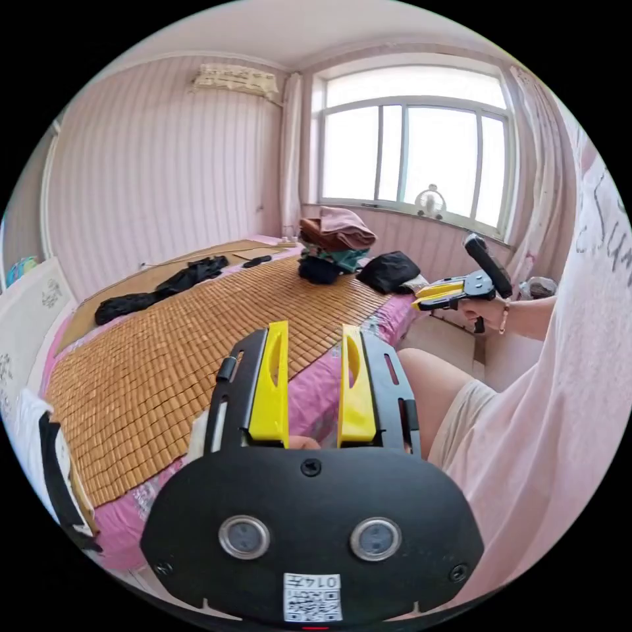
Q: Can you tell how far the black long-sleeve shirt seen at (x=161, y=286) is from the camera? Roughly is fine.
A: 0.97 meters
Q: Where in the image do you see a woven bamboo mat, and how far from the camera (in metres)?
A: (x=197, y=342), 0.63 meters
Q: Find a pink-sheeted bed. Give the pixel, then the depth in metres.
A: (x=316, y=389), 0.51 meters
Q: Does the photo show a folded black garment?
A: Yes
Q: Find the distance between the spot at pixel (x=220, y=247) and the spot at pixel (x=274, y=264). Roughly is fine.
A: 1.09 meters
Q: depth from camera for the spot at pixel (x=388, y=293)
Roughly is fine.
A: 0.97 meters
